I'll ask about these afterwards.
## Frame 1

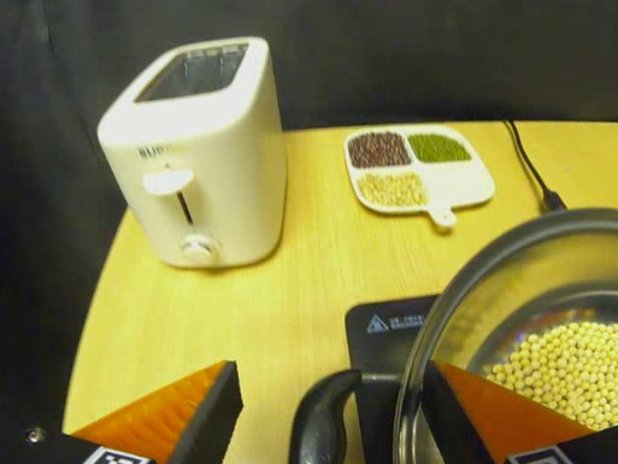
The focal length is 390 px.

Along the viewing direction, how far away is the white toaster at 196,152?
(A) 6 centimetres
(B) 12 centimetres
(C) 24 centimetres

C

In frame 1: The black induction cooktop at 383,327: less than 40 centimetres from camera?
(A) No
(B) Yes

B

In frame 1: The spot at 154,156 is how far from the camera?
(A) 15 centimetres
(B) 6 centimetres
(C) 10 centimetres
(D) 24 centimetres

D

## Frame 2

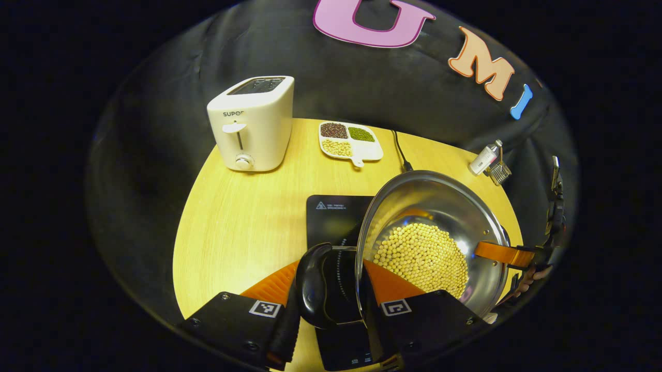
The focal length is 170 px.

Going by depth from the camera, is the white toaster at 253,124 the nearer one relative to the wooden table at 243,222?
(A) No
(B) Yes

B

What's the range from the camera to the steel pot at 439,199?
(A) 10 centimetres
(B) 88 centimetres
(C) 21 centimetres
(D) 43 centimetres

C

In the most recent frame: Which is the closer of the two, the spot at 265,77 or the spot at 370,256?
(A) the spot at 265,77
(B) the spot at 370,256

B

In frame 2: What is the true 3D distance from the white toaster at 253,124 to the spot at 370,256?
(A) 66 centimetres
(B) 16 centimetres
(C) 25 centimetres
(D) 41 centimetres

C

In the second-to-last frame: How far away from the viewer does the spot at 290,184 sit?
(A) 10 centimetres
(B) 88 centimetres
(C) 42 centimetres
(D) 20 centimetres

C

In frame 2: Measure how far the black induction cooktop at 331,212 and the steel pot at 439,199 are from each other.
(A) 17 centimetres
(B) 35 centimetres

A

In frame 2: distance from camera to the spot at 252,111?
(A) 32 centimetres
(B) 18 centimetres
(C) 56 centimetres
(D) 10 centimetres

B

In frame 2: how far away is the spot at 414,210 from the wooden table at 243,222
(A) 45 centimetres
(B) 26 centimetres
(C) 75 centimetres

B

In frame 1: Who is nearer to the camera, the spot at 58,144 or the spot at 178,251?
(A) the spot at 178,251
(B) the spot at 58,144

A

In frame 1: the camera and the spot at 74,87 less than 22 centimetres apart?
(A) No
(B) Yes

A

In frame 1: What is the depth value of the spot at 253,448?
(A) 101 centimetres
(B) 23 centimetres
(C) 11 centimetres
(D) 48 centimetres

B

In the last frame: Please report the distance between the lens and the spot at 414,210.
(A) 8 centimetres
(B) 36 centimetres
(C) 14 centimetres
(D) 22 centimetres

D

